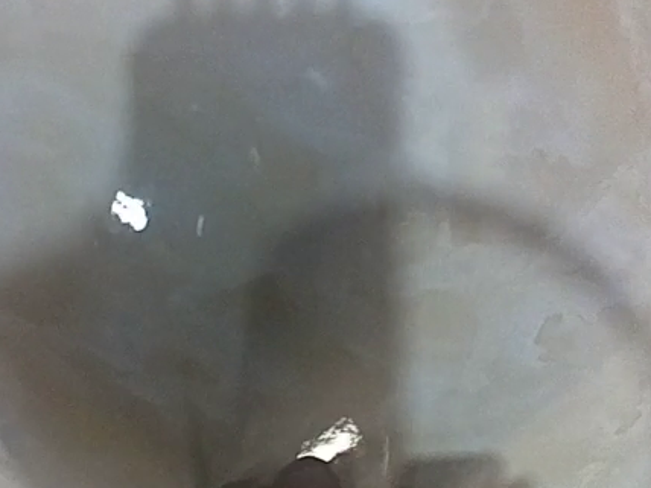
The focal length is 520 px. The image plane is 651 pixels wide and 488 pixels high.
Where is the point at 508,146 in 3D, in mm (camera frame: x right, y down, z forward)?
(25, -13, 68)

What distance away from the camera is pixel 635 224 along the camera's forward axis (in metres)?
0.072

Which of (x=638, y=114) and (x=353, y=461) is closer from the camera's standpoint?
(x=638, y=114)

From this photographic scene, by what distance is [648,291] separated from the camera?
7.6cm

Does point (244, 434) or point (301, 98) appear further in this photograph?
point (244, 434)

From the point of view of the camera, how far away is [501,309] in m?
0.077

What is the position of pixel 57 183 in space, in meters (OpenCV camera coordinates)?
(-0.039, -0.009, 0.069)

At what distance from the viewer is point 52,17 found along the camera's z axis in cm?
6.1

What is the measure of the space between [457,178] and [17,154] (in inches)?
2.52

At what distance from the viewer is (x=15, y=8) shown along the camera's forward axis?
6.0 cm

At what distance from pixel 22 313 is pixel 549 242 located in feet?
0.283

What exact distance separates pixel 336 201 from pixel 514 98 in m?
0.028

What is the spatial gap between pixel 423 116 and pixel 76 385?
7.3 cm

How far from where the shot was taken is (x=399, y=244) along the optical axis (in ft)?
0.240

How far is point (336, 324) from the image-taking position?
7.8 cm

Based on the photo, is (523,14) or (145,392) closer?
(523,14)

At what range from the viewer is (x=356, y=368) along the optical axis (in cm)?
8.1

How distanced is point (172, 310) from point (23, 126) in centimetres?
3.6

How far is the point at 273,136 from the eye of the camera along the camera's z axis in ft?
0.221

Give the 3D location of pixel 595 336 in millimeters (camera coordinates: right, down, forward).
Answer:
(46, 15, 79)
